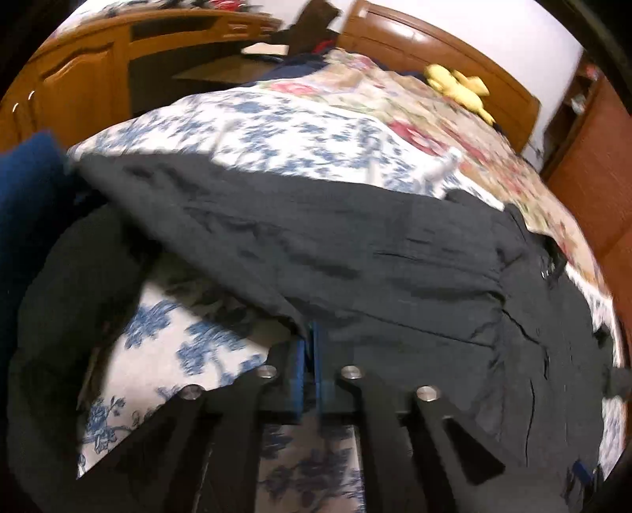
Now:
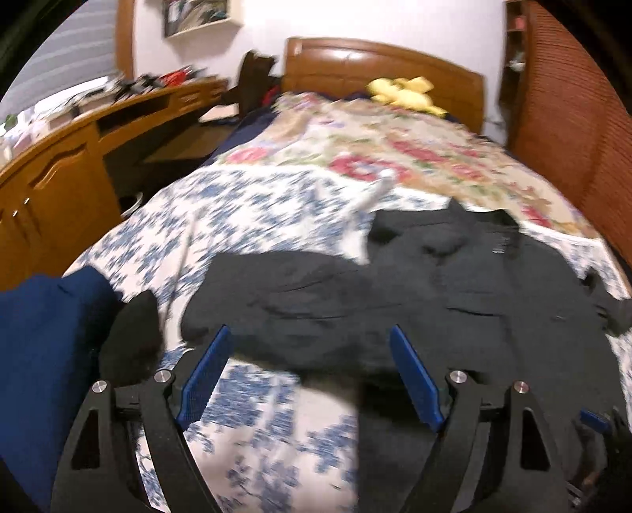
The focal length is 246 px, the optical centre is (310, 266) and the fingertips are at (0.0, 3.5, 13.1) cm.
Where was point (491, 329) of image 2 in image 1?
[536, 357]
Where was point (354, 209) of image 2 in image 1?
[426, 176]
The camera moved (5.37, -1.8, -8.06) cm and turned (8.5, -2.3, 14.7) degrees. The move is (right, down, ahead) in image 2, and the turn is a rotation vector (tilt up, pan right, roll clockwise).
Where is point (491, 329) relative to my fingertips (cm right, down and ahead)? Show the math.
Match in image 1: (536, 357)
Lens distortion: too large to triangulate
Depth by eye ≈ 21.4 cm
Right of the camera ≈ 20.3 cm
Down from the camera ≈ 7.1 cm
Offset = (right, down, depth) − fingertips = (20.3, 7.1, 21.4) − (0.0, 3.5, 13.1) = (20.3, 3.6, 8.3) cm
Between the fingers? no
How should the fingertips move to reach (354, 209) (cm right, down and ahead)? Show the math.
Match in image 1: (426, 176)
Lens distortion: too large to triangulate
Depth by eye ≈ 34.0 cm
Right of the camera ≈ 6.3 cm
Down from the camera ≈ -8.2 cm
Offset = (right, down, depth) − fingertips = (6.3, -8.2, 34.0) − (0.0, 3.5, 13.1) = (6.3, -11.7, 20.9) cm
Between the fingers? no
